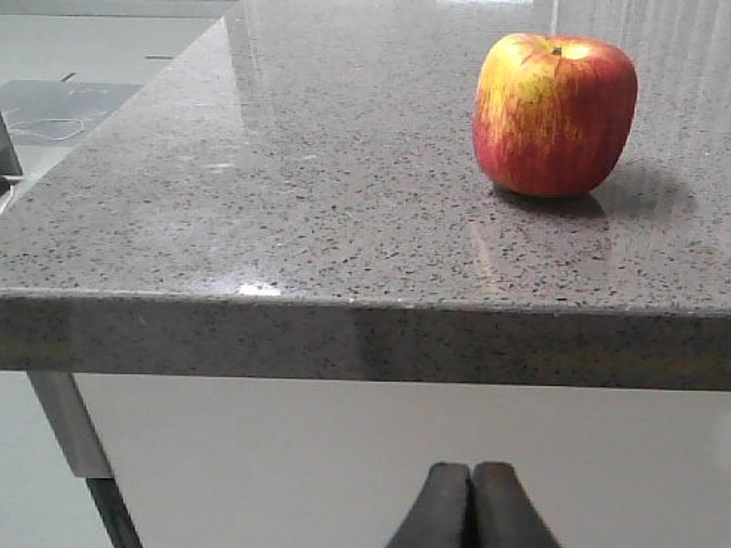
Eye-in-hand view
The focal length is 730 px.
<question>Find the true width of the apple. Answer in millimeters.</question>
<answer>68 millimetres.</answer>
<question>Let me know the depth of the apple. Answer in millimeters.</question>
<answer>299 millimetres.</answer>
